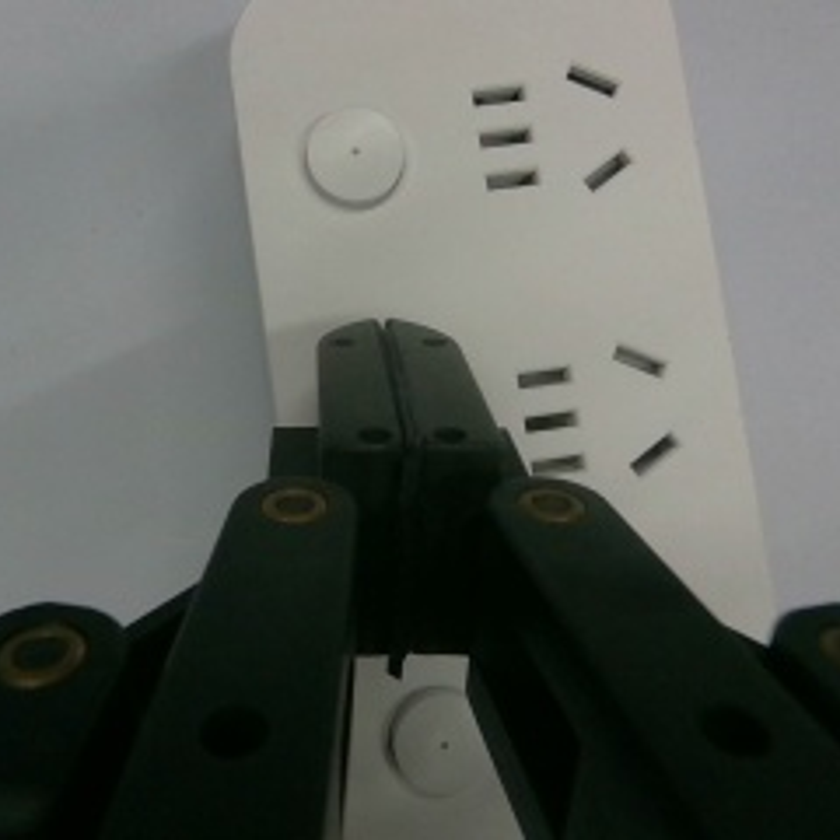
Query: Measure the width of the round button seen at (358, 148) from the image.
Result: 0.5 in.
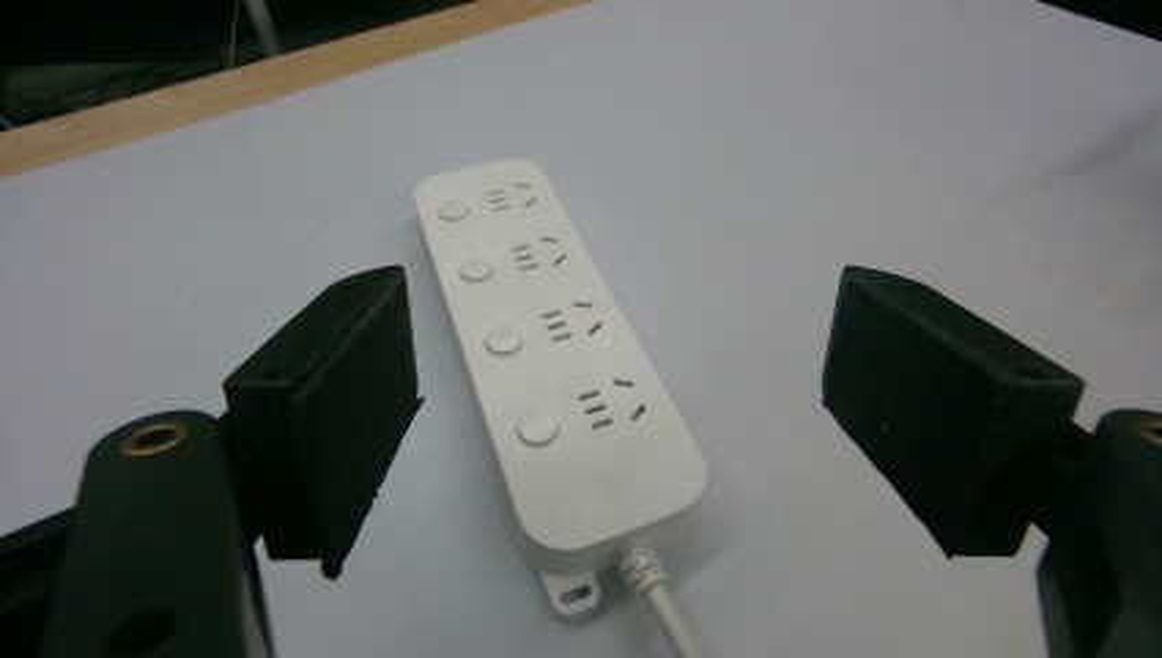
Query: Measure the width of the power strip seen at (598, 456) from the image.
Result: 2.5 in.
